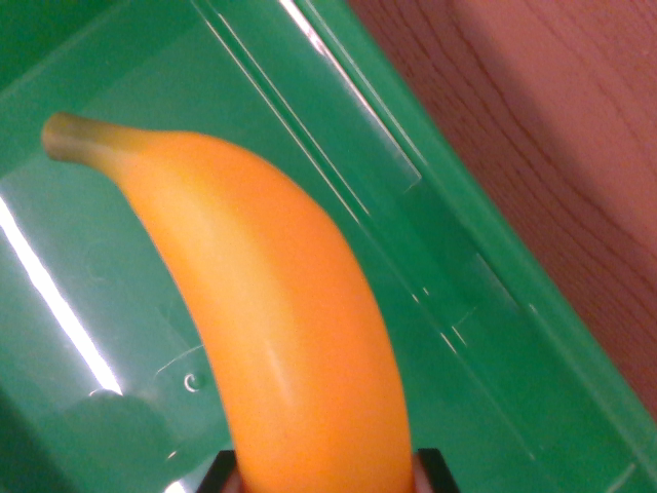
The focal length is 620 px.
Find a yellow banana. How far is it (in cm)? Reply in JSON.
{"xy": [265, 271], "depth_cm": 11.7}
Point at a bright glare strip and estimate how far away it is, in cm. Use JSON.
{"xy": [37, 272], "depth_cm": 31.7}
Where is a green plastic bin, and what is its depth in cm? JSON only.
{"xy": [110, 405], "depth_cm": 31.7}
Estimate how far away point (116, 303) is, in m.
0.315
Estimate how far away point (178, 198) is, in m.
0.125
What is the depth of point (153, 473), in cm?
31.8
